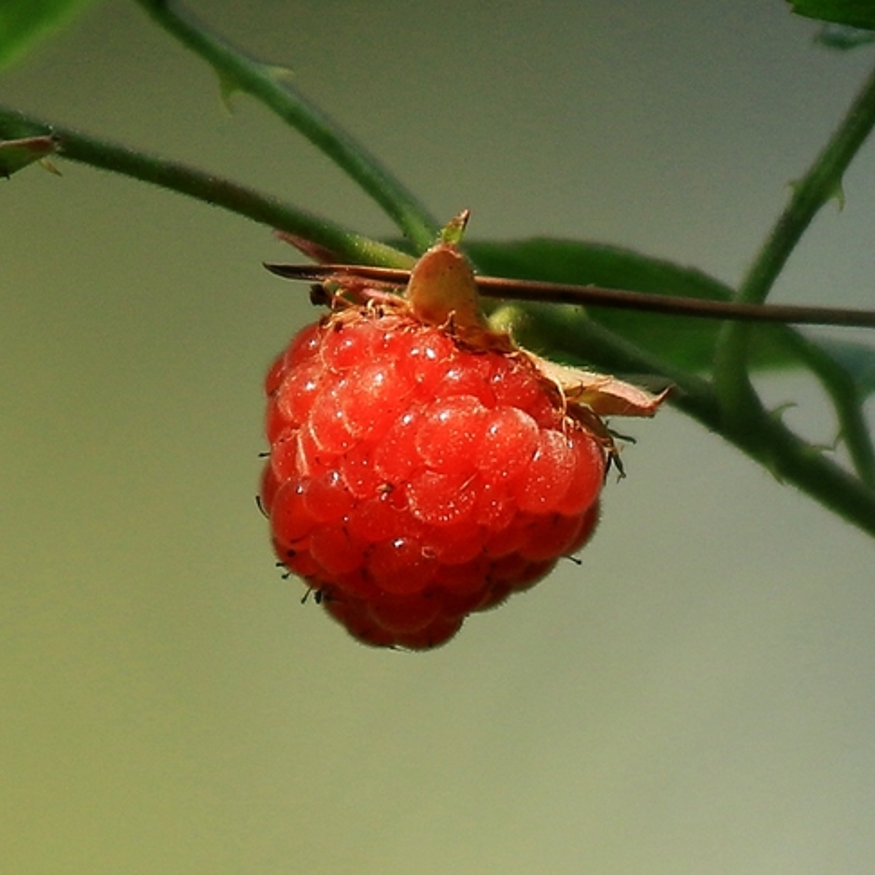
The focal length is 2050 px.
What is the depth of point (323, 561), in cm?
8.8
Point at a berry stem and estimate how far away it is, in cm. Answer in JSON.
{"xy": [767, 450], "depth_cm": 9.9}
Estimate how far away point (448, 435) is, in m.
0.09
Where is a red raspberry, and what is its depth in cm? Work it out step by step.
Pixel: (424, 468)
Edge pixels: (298, 334), (533, 583)
Size in pixels = sqrt((533 - 298)**2 + (583 - 334)**2) = 342 px
True size ~ 1.5 cm
Distance from the camera = focal length * true size / size in pixels = 2050 * 1.5 / 342 = 9.0 cm
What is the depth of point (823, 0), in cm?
9.4
